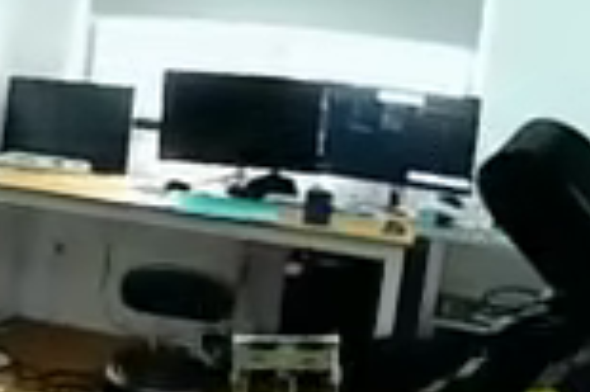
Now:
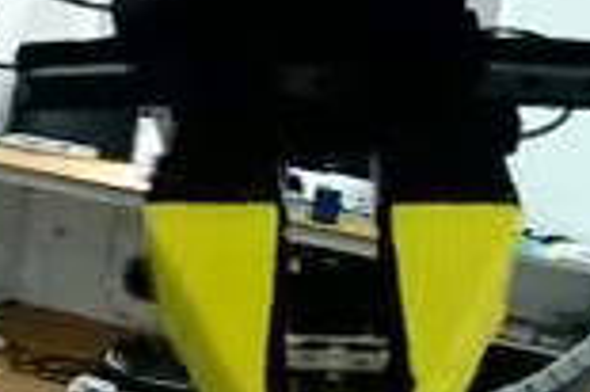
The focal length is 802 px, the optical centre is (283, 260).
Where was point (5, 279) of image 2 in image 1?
[7, 298]
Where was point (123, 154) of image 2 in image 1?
[117, 166]
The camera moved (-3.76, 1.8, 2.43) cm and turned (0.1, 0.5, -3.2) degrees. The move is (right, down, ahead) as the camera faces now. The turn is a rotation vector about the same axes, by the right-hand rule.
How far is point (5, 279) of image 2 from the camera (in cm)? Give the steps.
Match in image 1: (7, 298)
Lens distortion: too large to triangulate
Depth by eye ~ 344.9 cm
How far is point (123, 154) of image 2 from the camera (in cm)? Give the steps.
Match in image 1: (117, 166)
Lens distortion: small
Without the rotation = (117, 166) rotated by (-0.1, -0.5, 3.2) degrees = (115, 158)
Shift in x = 115 - 123 = -8 px, too small to triangulate
Depth by eye ~ 323.4 cm
